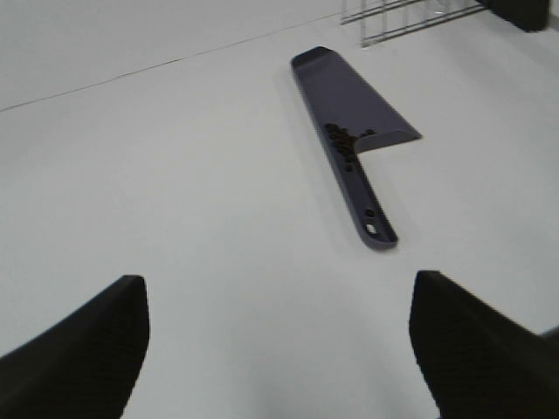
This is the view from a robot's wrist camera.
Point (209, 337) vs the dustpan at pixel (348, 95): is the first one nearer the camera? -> Yes.
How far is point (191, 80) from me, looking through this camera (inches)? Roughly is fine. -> 26 in.
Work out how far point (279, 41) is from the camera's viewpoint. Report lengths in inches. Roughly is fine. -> 28 in.
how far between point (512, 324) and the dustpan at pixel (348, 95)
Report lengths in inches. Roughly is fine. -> 21 in.
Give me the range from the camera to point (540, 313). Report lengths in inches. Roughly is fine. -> 14 in.
